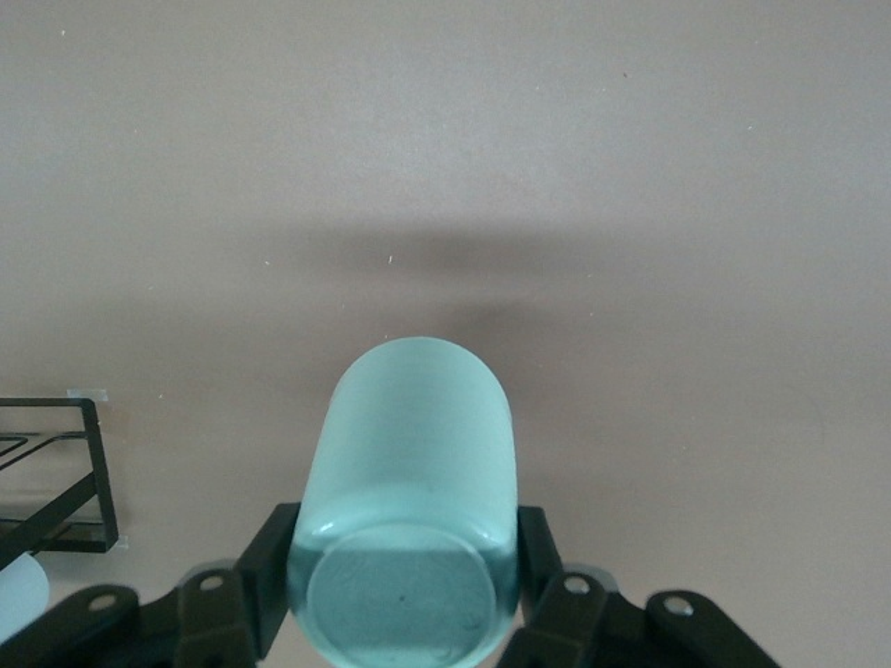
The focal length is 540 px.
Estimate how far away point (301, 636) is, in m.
0.47
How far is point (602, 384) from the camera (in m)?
0.41
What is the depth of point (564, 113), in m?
0.35
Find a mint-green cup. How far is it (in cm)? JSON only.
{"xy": [404, 555], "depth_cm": 12.2}
